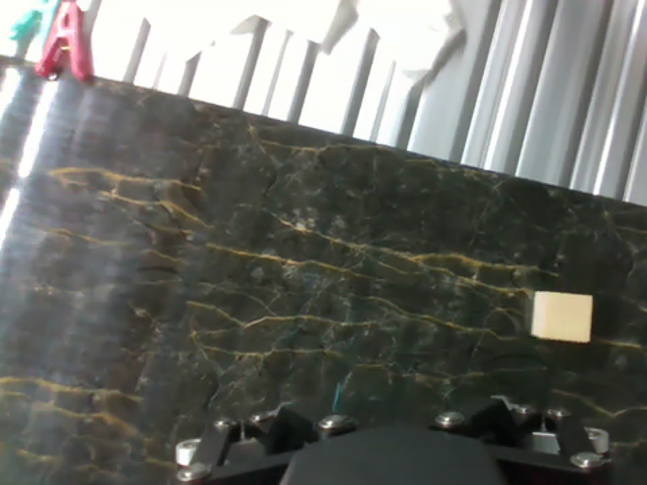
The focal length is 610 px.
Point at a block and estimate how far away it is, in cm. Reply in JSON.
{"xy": [562, 310], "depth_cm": 39.8}
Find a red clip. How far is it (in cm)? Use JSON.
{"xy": [68, 42], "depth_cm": 43.2}
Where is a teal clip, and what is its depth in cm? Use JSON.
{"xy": [35, 22], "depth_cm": 43.5}
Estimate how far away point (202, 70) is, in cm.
43.8
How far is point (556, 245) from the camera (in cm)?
43.0
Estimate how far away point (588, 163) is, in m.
0.436
